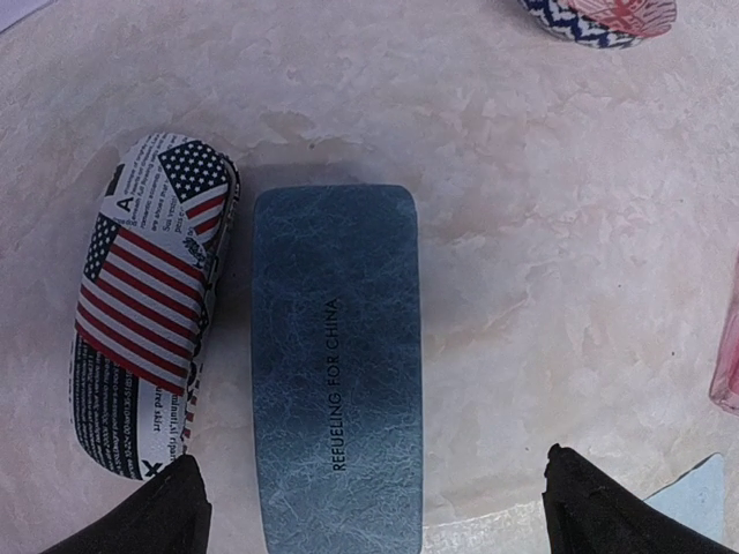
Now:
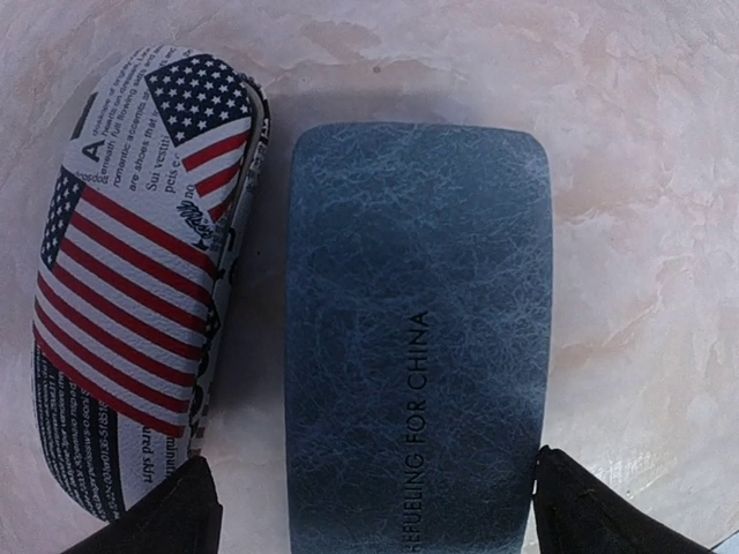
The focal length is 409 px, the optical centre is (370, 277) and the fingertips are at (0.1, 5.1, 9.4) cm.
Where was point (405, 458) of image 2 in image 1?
[329, 396]
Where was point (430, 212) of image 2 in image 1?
[336, 239]
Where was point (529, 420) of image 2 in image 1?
[409, 369]
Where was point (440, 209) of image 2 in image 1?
[342, 237]
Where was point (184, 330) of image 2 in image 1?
[187, 320]
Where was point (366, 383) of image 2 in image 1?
[301, 346]
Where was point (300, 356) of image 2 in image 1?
[260, 330]
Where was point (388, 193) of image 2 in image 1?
[311, 229]
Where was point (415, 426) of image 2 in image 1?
[333, 373]
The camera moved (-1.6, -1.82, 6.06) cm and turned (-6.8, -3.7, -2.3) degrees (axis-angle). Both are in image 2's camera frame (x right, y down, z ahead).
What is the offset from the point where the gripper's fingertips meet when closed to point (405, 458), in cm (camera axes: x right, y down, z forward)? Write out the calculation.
Same point in image 1: (329, 396)
Lens distortion: small
With the camera's turn undone = (329, 396) rotated by (6.8, 3.7, 2.3) degrees = (353, 343)
Shift in y = 343 - 458 = -115 px
Pixels from centre = 343 - 277 = 66 px
Depth = (focal length * move down - pixels from centre * move ahead) / shift = (409 * (-1.82) - 66 * 6.06) / (-115) = (-744.38 - 399.96) / (-115) = -1144.34 / (-115) = 10.0 cm
Right of the camera: about 0.9 cm
Down from the camera: about 4.7 cm
From the fingertips = (right, down, depth) - fingertips = (0.9, 4.7, 10.0) - (0.1, 5.1, 9.4) = (0.8, -0.4, 0.6) cm
Between the fingers? maybe
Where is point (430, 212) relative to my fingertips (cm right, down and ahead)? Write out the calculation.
Same point in image 1: (336, 239)
Lens distortion: small
With the camera's turn undone = (336, 239) rotated by (6.8, 3.7, 2.3) degrees = (365, 189)
Shift in x = 365 - 430 = -65 px
Pixels from centre = 365 - 370 = -5 px
Depth = (focal length * move right - pixels from centre * move ahead) / shift = (409 * (-1.6) - (-5) * 6.06) / (-65) = (-654.4 - (-30.3)) / (-65) = -624.1 / (-65) = 9.6 cm
Right of the camera = (x - centre x) * depth / focal length = (430 - 370) * 9.6 / 409 = 1.4 cm
Down from the camera = (y - centre y) * depth / focal length = (212 - 277) * 9.6 / 409 = -1.5 cm
From the fingertips = (right, down, depth) - fingertips = (1.4, -1.5, 9.6) - (0.1, 5.1, 9.4) = (1.3, -6.6, 0.2) cm
Between the fingers? no
